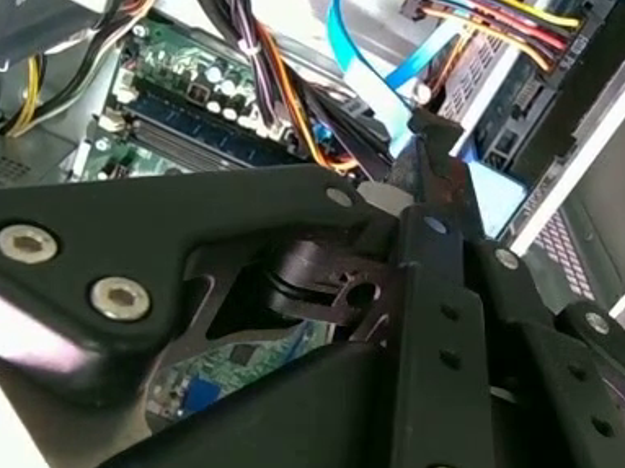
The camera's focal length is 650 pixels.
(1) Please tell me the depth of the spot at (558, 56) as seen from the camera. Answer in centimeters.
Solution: about 18.4 centimeters
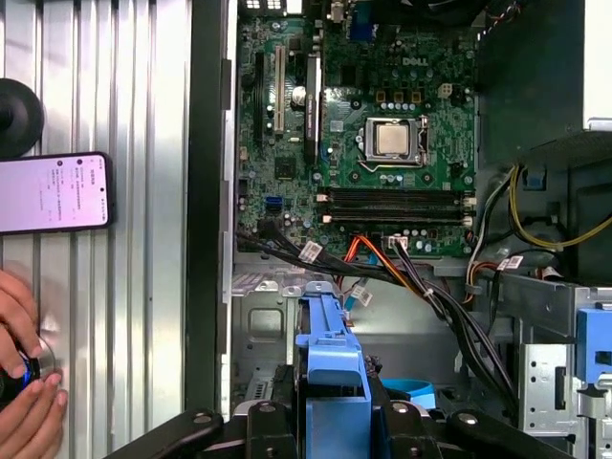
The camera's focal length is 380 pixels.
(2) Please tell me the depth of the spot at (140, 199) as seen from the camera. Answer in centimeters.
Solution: about 40.1 centimeters
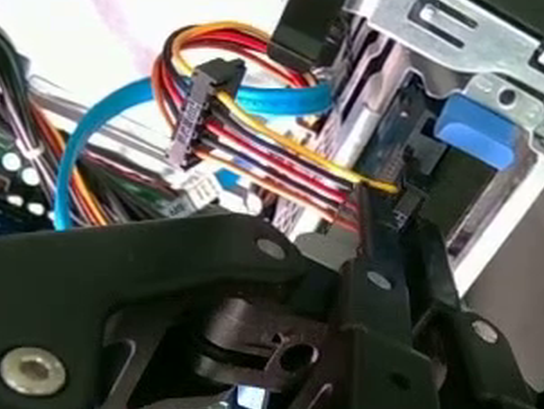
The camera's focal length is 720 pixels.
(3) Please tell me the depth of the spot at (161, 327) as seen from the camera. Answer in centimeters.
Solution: about 10.1 centimeters
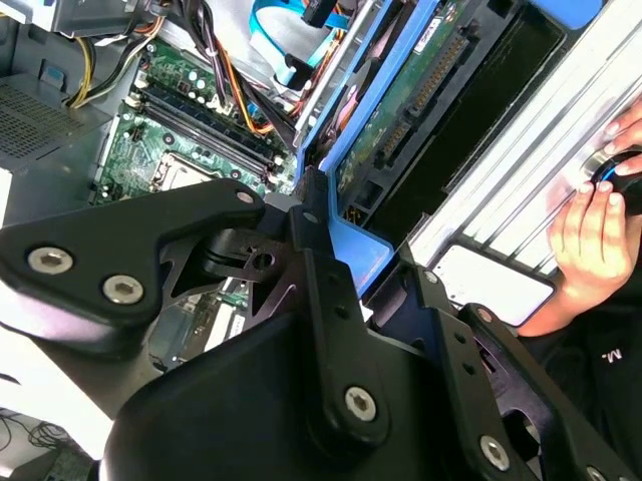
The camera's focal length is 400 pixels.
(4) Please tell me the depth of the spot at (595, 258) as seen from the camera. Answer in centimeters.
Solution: about 42.2 centimeters
